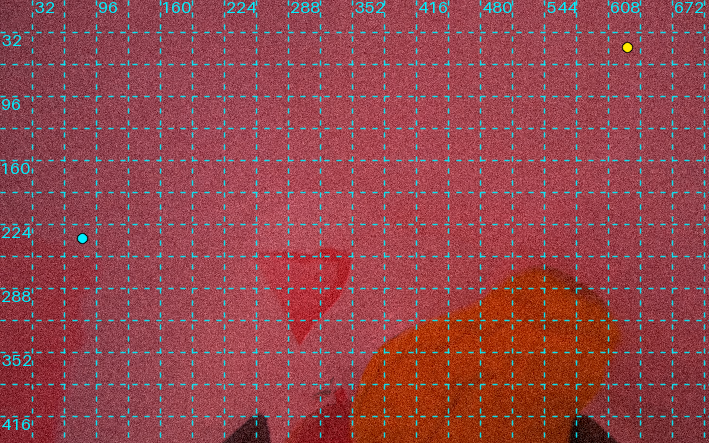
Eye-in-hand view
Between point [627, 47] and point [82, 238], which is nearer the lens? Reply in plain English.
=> Between point [82, 238] and point [627, 47], the one more in the foreground is point [627, 47].
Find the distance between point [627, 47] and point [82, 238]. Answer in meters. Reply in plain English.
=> The vector from point [627, 47] to point [82, 238] has a length of 0.321 m.
